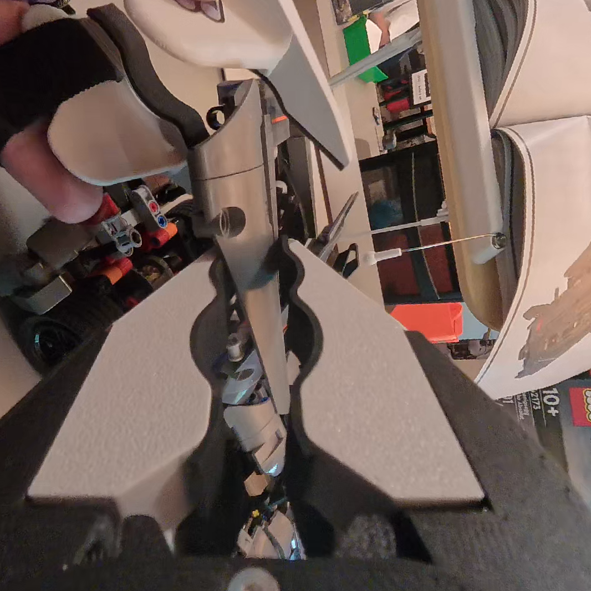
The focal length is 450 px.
Prompt: Depth of the surface at (441,184) from the viewer in cm? Roughly is fine.
Response: ~119 centimeters.

Prompt: How far away from the viewer does the surface at (264,121) sit in cm? Roughly is fine.
Response: ~13 centimeters.

Prompt: Taking the surface at (347,472) as the closer one, how much farther is the surface at (400,356) in cm? Roughly is fine.
Response: ~2 centimeters.

Prompt: What's the depth to the open instruction booklet at pixel (579,44) in cm? Roughly is fine.
Response: ~31 centimeters.

Prompt: Can you tell how far the surface at (68,11) is from the camera in cm? Roughly is fine.
Response: ~15 centimeters.

Prompt: What's nearer the camera in this picture, the surface at (217,366) or the surface at (45,392)?
Response: The surface at (45,392).

